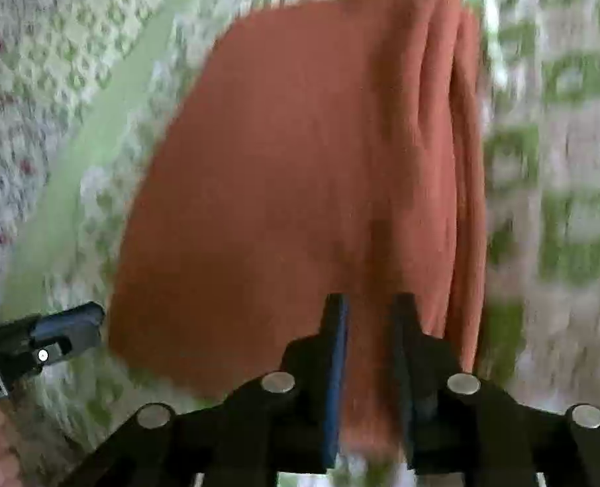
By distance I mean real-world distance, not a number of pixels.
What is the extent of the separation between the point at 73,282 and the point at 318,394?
1.256 ft

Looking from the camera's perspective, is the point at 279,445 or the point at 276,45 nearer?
the point at 279,445

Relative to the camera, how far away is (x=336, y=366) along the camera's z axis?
9.1cm

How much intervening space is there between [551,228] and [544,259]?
14mm

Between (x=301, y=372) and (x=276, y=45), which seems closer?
(x=301, y=372)

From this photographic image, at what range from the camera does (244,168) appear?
0.232 meters

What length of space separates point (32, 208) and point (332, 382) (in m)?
0.694

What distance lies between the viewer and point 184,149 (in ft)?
0.897

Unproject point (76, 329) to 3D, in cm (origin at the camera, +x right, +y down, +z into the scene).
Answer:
(-13.8, 5.4, 21.9)

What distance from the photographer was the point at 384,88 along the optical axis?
0.200 metres

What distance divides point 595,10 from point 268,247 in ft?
0.787

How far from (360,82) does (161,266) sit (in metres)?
0.160

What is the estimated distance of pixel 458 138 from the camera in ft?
0.593

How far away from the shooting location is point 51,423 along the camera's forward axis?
1.026 ft

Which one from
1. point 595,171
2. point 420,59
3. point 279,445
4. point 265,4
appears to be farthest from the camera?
point 265,4

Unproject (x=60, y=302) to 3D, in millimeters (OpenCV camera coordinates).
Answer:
(-257, 67, 379)

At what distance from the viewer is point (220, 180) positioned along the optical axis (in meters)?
0.239

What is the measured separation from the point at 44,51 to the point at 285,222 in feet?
2.309

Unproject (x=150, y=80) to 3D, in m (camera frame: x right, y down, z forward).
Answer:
(-0.220, -0.222, 0.518)

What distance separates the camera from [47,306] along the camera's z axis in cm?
39.5

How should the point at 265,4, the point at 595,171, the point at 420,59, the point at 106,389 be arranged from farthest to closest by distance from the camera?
the point at 265,4, the point at 106,389, the point at 420,59, the point at 595,171

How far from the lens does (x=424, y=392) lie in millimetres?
76

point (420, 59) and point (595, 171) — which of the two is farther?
point (420, 59)
